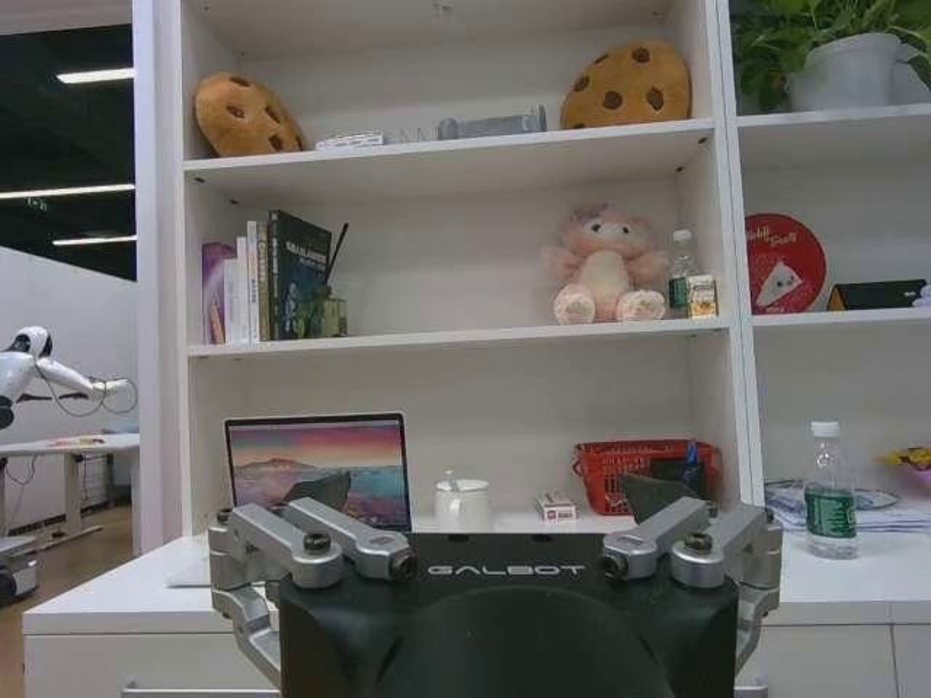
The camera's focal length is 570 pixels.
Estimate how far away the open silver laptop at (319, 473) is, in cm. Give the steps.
Physical size ~ 29.9 cm
Endpoints: (229, 477), (406, 471)
Size in pixels = sqrt((406 - 229)**2 + (477 - 471)**2) = 177 px
Depth = focal length * physical size / size in pixels = 570 * 29.9 / 177 = 96.3 cm
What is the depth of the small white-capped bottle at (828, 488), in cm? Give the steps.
Physical size ~ 17.9 cm
Endpoints: (825, 421), (833, 558)
Size in pixels = sqrt((833 - 825)**2 + (558 - 421)**2) = 137 px
Depth = focal length * physical size / size in pixels = 570 * 17.9 / 137 = 74.5 cm
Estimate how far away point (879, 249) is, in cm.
116.8
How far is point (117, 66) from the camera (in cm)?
400.6
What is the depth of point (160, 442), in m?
1.289
